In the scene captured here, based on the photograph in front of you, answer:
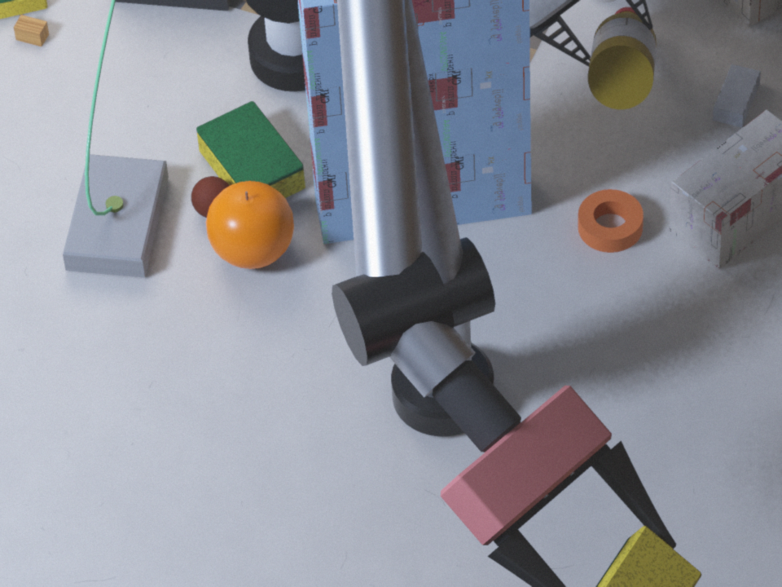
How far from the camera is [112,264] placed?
3206mm

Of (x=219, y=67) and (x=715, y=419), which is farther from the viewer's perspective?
(x=219, y=67)

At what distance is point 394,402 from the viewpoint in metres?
3.102

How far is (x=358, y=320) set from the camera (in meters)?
2.725

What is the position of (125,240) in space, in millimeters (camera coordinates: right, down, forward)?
(-246, -49, 3210)

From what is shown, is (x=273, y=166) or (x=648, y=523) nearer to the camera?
(x=648, y=523)

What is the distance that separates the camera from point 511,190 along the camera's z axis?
3.214 metres

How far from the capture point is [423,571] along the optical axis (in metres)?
3.008

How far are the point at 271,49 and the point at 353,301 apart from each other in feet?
2.167

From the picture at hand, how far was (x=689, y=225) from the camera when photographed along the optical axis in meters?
3.193

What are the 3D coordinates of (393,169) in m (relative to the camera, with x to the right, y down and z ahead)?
(0.002, -0.098, 2.759)

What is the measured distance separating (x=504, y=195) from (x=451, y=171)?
66 mm

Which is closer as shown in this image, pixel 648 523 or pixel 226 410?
pixel 648 523

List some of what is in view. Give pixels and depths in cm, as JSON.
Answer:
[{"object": "sponge", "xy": [250, 150], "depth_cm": 326.3}]

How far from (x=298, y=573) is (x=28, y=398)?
0.316 m

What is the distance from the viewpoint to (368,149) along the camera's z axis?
9.063 ft

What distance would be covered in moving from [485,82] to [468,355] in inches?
16.38

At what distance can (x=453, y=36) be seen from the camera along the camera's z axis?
3.034 metres
